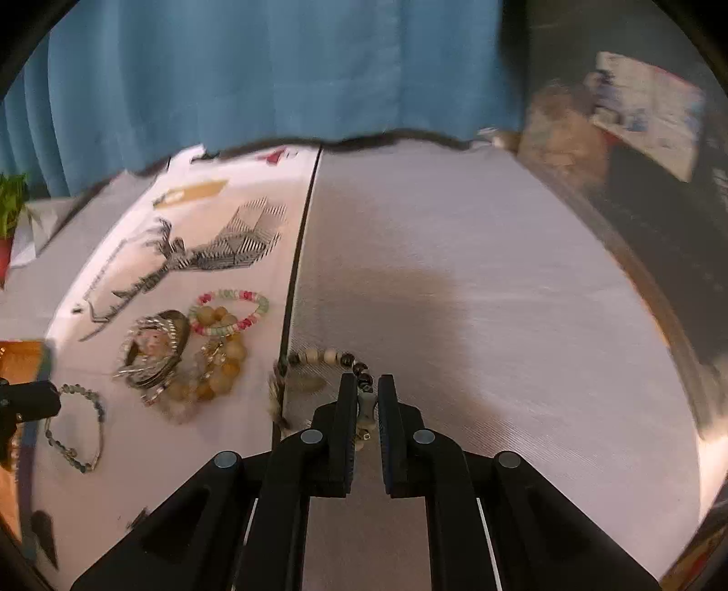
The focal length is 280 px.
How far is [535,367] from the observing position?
0.515ft

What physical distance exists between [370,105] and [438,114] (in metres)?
0.126

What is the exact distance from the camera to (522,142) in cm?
40.1

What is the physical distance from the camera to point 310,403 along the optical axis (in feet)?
0.475

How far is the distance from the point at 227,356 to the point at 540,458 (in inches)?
7.64

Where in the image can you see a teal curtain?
[272, 68]

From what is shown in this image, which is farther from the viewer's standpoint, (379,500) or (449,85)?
(449,85)

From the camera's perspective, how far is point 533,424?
133 mm

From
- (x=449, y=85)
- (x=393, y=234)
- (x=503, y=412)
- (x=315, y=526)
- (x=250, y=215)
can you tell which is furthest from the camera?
(x=449, y=85)

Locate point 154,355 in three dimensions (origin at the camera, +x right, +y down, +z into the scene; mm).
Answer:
(-142, 32, 148)

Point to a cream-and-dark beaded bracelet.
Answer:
(327,357)

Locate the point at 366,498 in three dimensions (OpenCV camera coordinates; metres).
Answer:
(0.001, 0.092, 0.113)

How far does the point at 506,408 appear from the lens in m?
0.141

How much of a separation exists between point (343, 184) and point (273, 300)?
0.612ft

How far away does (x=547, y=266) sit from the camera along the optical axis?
0.219m

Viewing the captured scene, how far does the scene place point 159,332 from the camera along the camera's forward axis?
15.9 cm

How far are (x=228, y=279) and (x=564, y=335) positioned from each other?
0.265 meters

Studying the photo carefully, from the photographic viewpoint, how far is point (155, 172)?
40.4 centimetres

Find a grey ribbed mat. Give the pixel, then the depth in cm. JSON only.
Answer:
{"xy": [455, 273], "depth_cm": 21.1}

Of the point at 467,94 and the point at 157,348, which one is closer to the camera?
the point at 157,348
